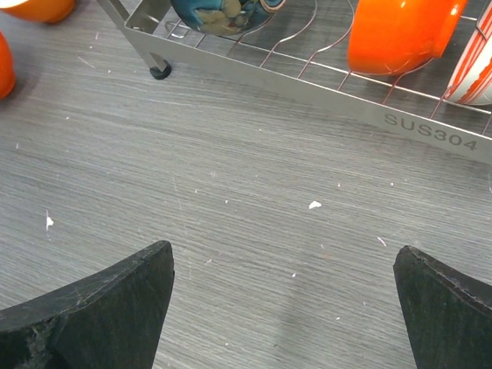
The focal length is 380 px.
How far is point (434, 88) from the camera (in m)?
0.338
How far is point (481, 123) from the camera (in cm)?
31.8
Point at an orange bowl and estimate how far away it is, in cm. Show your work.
Location: (405, 24)
Opposite edges: (350, 34), (451, 34)
Span in pixels = 451 − 350 = 101 px
Real span ≈ 6.8 cm
Depth = focal length × real span / span in pixels = 380 × 6.8 / 101 = 25.6 cm
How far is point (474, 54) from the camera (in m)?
0.226
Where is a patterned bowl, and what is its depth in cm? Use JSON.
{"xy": [222, 15], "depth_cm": 30.4}
